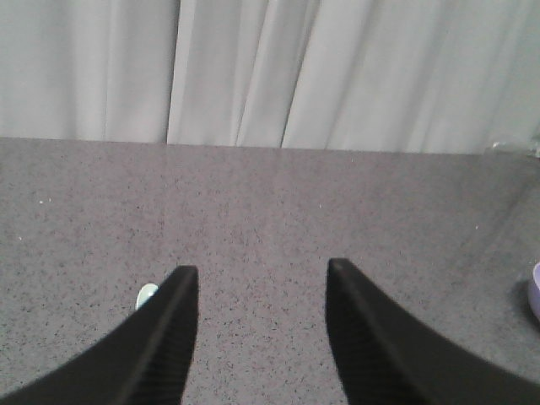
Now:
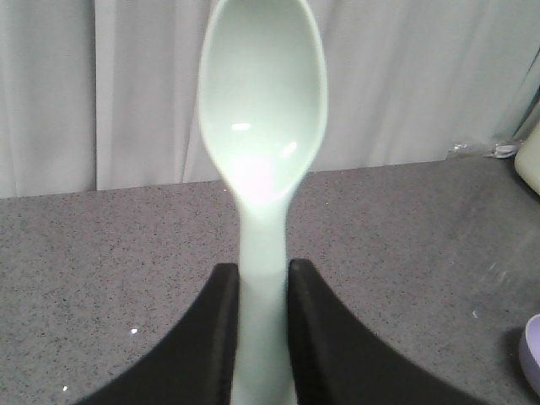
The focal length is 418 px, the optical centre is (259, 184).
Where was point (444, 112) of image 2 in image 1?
[481, 106]
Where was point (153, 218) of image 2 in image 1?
[210, 167]
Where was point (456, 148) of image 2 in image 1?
[494, 145]
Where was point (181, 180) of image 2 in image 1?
[235, 144]
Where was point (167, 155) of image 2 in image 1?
[225, 120]
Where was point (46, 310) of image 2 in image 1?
[124, 214]
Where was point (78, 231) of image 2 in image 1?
[151, 168]
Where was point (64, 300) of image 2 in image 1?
[138, 210]
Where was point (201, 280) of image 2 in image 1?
[246, 212]
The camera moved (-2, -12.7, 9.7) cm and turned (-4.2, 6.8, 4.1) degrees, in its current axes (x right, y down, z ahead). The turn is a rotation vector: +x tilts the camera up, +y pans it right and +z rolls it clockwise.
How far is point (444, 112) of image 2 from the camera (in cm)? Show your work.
In image 1: (481, 106)
Lens distortion: small
Corrected for the turn = (481, 106) rotated by (4.2, -6.8, -4.1) degrees = (417, 65)
Shift in y = 65 - 112 = -47 px
Pixels from centre = 65 - 184 = -119 px
Depth = (focal length · move down - pixels from centre · move ahead) / shift = (418 · (-12.7) - (-119) · 9.7) / (-47) = (-5308.6 - (-1154.3)) / (-47) = -4154.3 / (-47) = 88.4 cm
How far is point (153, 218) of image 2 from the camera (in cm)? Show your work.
In image 1: (210, 167)
Lens distortion: small
Corrected for the turn = (210, 167) rotated by (4.2, -6.8, -4.1) degrees = (156, 141)
Shift in y = 141 - 218 = -77 px
Pixels from centre = 141 - 184 = -43 px
Depth = (focal length · move down - pixels from centre · move ahead) / shift = (418 · (-12.7) - (-43) · 9.7) / (-77) = (-5308.6 - (-417.1)) / (-77) = -4891.5 / (-77) = 63.5 cm
